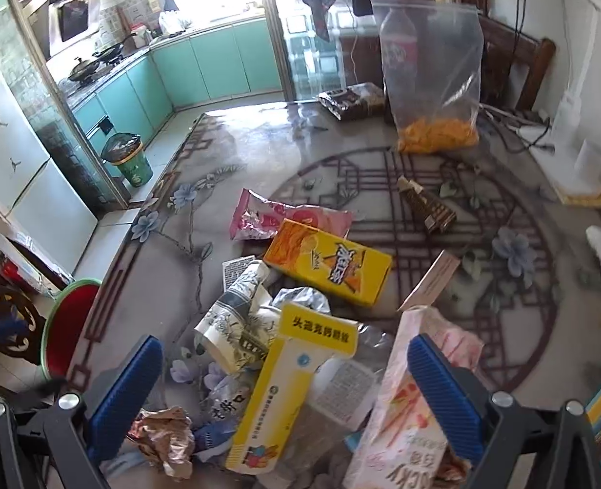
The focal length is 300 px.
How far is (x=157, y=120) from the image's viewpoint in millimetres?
2409

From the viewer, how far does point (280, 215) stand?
1.296 ft

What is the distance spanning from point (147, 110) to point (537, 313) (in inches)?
112.30

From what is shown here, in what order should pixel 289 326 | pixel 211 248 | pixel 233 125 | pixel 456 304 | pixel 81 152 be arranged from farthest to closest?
pixel 81 152 > pixel 233 125 > pixel 211 248 > pixel 456 304 > pixel 289 326

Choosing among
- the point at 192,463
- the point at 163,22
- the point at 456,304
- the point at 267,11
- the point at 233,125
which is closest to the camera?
the point at 192,463

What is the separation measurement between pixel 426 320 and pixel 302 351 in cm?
10.4

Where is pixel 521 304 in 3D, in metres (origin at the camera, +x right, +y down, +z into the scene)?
(0.269, 0.069, 0.286)

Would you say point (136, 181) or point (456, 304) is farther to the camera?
point (136, 181)

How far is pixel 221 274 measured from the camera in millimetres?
380

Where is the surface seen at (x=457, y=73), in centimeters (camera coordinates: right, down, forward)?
(26.4, -28.3, 38.9)

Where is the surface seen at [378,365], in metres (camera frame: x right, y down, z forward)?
(0.071, 0.107, 0.246)

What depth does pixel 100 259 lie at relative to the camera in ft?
4.98

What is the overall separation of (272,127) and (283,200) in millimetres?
232

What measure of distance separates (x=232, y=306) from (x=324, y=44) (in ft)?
3.59

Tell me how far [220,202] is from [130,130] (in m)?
2.20

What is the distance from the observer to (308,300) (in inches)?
11.21

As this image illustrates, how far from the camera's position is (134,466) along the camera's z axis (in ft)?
0.75

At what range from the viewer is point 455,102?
0.41 meters

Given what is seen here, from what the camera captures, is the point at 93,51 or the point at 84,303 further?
the point at 93,51

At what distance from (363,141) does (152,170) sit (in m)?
1.96

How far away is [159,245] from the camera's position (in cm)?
43.2

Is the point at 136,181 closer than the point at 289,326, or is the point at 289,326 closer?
the point at 289,326

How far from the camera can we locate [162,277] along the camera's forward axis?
393 millimetres
